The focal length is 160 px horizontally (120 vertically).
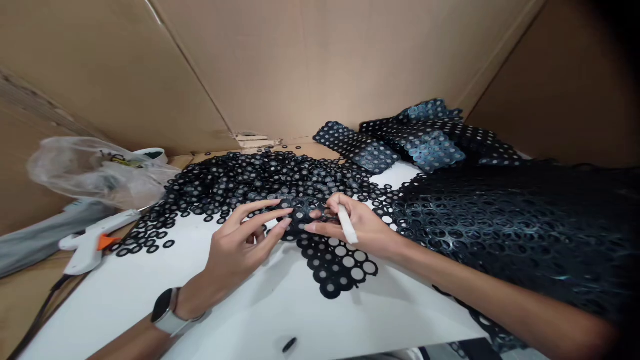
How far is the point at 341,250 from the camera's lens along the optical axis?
0.903 ft

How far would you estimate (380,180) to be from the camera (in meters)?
0.407

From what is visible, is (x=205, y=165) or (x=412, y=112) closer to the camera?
(x=205, y=165)

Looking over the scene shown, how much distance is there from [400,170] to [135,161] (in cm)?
69.9

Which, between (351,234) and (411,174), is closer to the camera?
(351,234)

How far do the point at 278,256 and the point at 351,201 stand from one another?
179mm

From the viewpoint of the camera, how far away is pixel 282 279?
247 millimetres

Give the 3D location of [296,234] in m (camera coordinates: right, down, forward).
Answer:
(-0.026, 0.118, 0.250)

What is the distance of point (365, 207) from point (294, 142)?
41.2 cm

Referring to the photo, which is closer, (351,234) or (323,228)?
(351,234)

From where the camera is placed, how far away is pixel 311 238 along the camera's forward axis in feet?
0.969

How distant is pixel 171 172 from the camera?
0.437 meters

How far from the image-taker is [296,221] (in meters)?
0.247

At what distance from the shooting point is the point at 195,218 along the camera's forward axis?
1.139 feet

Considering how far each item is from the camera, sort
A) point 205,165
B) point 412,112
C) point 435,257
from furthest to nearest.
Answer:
point 412,112, point 205,165, point 435,257

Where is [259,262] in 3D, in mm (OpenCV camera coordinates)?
(-71, 148, 210)

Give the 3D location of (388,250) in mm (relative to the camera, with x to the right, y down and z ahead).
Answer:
(93, 119, 196)

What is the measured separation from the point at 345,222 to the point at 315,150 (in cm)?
36.6

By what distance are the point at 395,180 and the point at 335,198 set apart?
0.759 ft

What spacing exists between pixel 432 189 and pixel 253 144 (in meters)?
0.570

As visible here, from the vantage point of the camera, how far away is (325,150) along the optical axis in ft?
1.710

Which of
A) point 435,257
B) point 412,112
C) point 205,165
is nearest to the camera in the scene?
point 435,257

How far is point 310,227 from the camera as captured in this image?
0.781 ft
